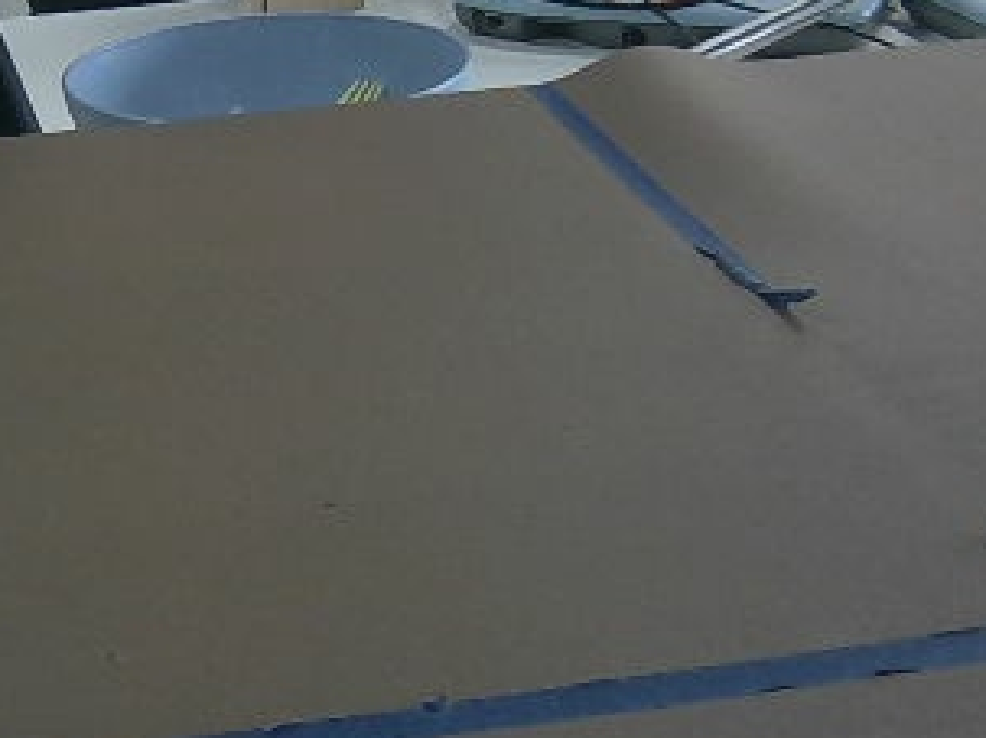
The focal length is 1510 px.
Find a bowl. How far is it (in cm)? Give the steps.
Pixel: (265, 63)
Endpoints: (62, 84), (457, 42)
Size in the image = sqrt((457 - 62)^2 + (84 - 42)^2) = 397 px
Actual size: about 19.4 cm
Depth = focal length * actual size / size in the image = 1510 * 19.4 / 397 = 73.8 cm
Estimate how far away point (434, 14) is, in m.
1.170
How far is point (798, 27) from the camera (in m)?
0.950
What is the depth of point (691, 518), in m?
0.342
